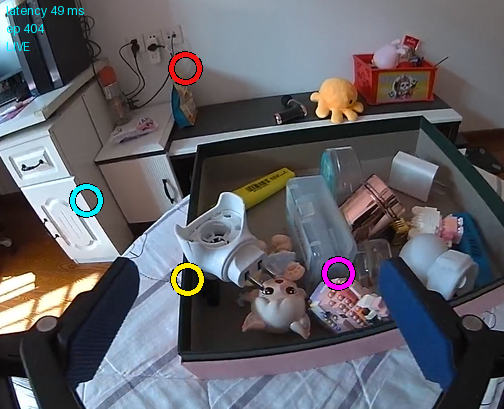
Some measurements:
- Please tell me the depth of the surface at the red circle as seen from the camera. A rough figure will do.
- 1176 millimeters or so.
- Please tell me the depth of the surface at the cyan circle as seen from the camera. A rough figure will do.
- Depth: 961 millimeters.
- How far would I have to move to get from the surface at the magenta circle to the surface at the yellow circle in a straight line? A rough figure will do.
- About 107 millimeters, straight-line.
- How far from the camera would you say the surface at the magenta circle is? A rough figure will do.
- Estimated at 206 millimeters.
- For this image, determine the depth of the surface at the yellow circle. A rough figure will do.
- Maybe 207 millimeters.
